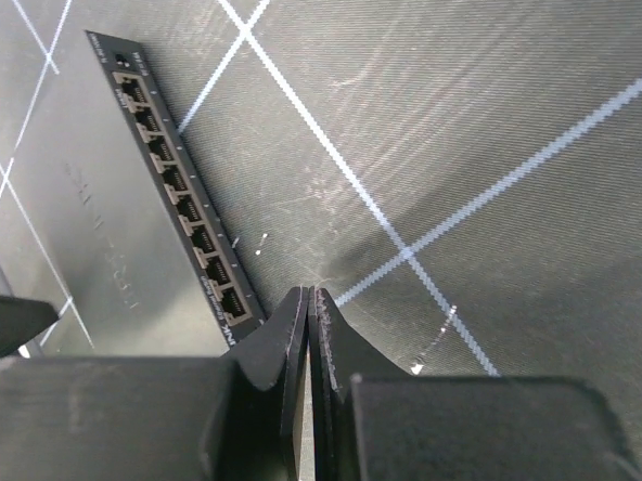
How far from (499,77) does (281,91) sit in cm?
7.5

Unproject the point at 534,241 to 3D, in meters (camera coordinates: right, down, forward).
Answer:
(0.059, 0.000, 0.119)

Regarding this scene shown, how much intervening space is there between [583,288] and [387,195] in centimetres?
6.2

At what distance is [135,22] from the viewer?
193 millimetres

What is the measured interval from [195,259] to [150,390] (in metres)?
0.139

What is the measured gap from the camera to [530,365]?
4.93 inches

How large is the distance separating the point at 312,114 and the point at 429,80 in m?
0.043

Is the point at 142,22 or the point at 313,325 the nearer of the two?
the point at 313,325

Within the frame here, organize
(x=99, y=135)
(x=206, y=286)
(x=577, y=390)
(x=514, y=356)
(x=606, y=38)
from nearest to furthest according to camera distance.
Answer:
(x=577, y=390), (x=606, y=38), (x=514, y=356), (x=206, y=286), (x=99, y=135)

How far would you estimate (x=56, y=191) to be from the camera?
23.1 centimetres

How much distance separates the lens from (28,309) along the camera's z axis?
0.797ft

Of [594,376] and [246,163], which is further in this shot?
[246,163]

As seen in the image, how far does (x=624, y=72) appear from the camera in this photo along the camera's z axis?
0.102 m

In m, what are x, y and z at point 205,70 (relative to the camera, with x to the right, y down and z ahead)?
(-0.048, -0.070, 0.174)

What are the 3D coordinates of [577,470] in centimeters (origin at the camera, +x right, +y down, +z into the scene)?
(1.8, 1.6, 2.9)

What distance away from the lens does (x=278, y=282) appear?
0.568 feet

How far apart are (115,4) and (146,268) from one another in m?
0.127

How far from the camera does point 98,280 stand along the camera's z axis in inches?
8.24

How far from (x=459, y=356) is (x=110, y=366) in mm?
123

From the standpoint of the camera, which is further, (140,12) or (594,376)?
(140,12)

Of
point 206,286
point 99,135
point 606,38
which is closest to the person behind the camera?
point 606,38

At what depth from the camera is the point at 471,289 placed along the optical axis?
131mm

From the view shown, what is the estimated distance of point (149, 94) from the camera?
7.35 inches
